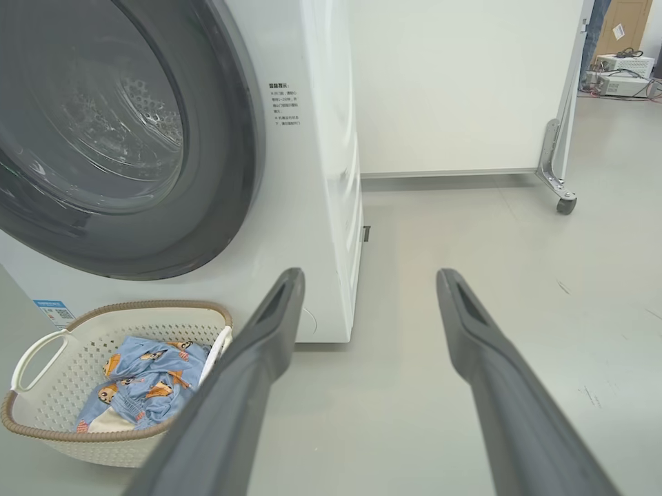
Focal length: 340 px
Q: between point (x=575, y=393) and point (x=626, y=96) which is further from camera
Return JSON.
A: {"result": "point (x=626, y=96)"}
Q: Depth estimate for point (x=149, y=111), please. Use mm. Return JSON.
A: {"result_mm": 460}
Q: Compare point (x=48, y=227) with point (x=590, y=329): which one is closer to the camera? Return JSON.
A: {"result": "point (x=48, y=227)"}
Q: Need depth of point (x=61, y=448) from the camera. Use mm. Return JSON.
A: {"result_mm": 459}
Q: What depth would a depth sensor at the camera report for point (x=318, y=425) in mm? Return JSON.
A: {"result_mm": 521}
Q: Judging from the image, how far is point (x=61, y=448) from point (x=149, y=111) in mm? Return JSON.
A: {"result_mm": 474}
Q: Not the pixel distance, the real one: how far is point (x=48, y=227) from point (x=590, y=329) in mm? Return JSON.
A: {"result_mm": 927}
